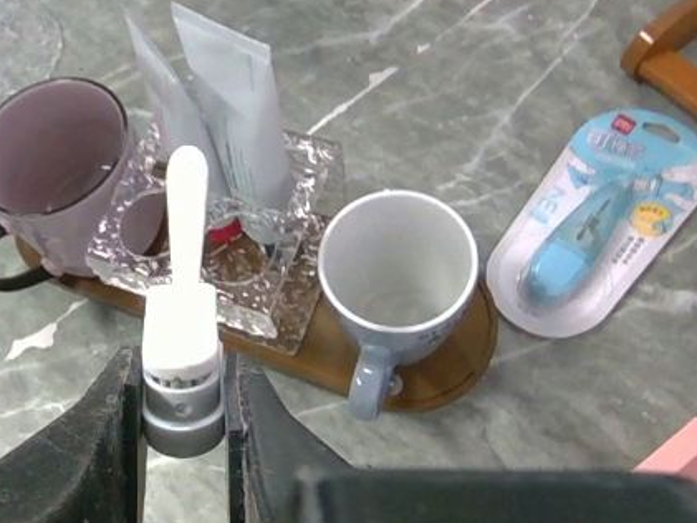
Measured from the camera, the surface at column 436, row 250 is 0.356 m away.
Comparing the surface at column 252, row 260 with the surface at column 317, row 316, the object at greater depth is the surface at column 317, row 316.
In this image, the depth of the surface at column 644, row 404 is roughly 0.405 m.
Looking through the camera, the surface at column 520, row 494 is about 0.035 m away.
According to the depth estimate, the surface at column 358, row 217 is 0.339 m from the camera.
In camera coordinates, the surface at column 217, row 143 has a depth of 0.331 m.
